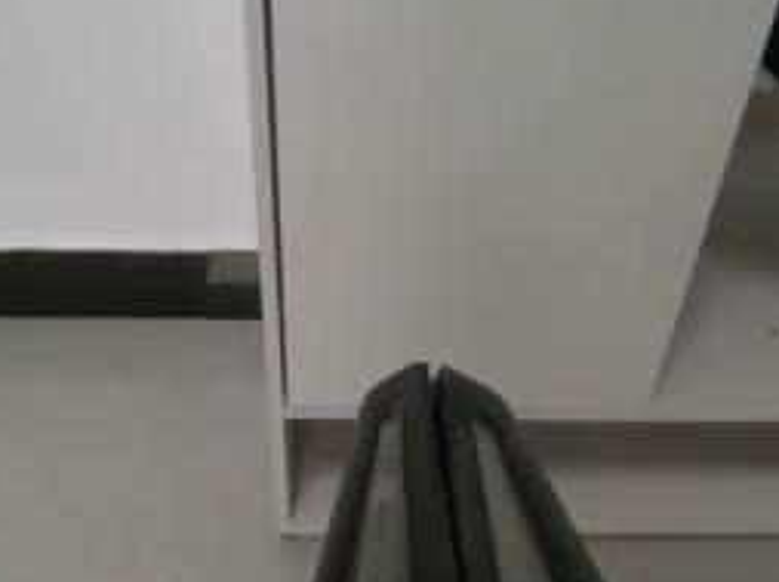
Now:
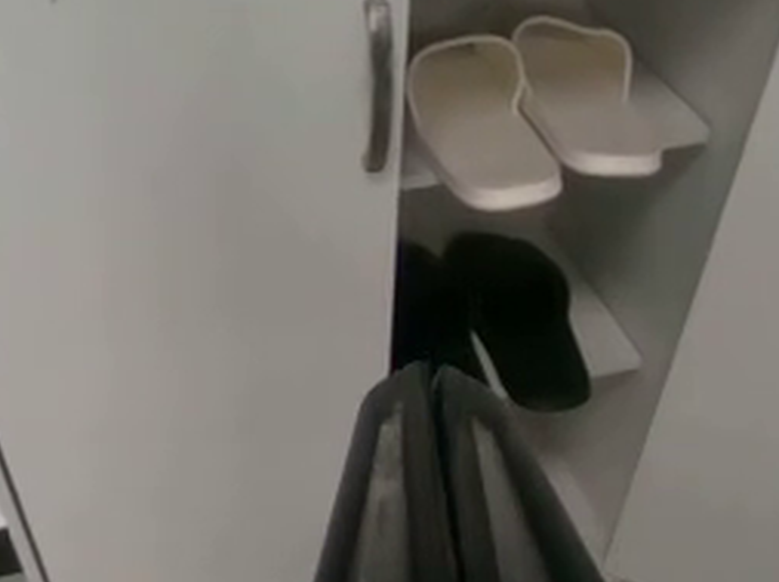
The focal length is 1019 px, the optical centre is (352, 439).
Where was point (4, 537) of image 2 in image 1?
[215, 265]
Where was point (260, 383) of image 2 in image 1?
out of view
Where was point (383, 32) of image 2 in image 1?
out of view
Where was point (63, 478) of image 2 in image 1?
out of view
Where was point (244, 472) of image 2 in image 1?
[574, 35]
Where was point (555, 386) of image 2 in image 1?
out of view
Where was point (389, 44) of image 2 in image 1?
out of view
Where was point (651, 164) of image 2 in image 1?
out of view
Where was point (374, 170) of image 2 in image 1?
out of view
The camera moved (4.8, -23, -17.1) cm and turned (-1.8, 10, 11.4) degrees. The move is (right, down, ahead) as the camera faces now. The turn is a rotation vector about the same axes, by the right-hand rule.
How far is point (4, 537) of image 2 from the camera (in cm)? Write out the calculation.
In image 1: (215, 265)
Lens distortion: small
Corrected for the turn = (215, 265) rotated by (1.8, -10, -11.4) degrees = (-10, 274)
Parallax in y = 274 − 537 = -263 px
Pixels from centre = 274 − 439 = -165 px
Depth = (focal length × move down − pixels from centre × move ahead) / parallax = (1019 × (-23) − (-165) × (-17.1)) / (-263) = (-23437 − 2821.5) / (-263) = -26258.5 / (-263) = 99.8 cm
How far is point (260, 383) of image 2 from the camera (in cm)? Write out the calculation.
In image 1: out of view, so can't triangulate
Estimated depth ≈ 58.8 cm
